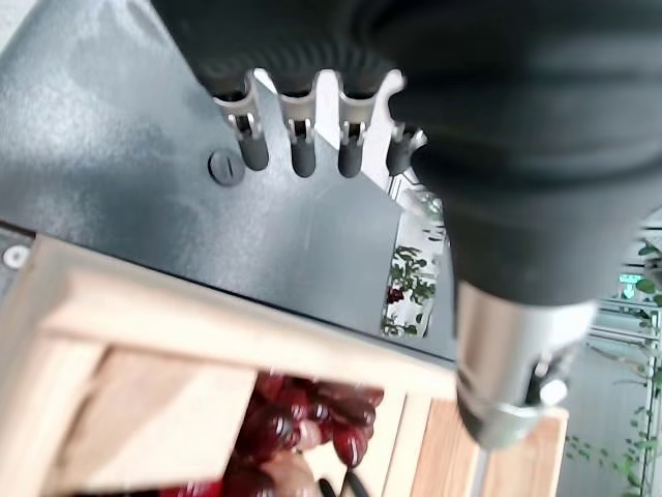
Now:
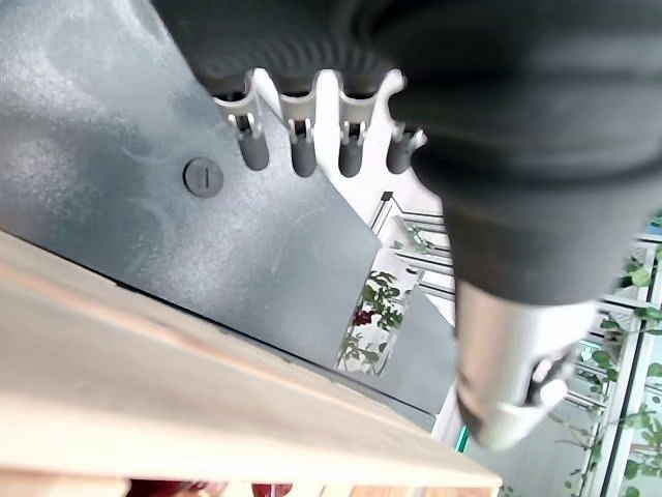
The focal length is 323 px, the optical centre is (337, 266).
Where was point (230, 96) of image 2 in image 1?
on the gripper
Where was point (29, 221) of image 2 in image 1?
[87, 229]
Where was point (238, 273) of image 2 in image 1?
[275, 255]
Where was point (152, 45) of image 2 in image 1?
[158, 50]
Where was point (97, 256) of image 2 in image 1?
[150, 254]
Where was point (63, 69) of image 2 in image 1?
[87, 86]
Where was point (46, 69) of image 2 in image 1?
[71, 88]
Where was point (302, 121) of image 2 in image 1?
on the gripper
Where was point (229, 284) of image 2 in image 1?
[269, 266]
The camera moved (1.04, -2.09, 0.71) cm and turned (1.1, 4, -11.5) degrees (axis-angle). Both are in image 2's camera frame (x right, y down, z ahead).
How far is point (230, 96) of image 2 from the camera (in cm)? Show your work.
Same point in image 1: it moves with the camera, so can't triangulate
Depth ~ 11.8 cm
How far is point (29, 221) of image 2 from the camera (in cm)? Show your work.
Same point in image 1: (87, 229)
Lens distortion: small
Without the rotation = (87, 229) rotated by (-1.1, -4, 11.5) degrees = (63, 179)
Parallax in y = 179 - 221 = -42 px
Pixels from centre = 179 - 266 = -87 px
Depth = (focal length * move down - pixels from centre * move ahead) / parallax = (323 * (-2.09) - (-87) * 0.71) / (-42) = (-675.07 - (-61.77)) / (-42) = -613.3 / (-42) = 14.6 cm
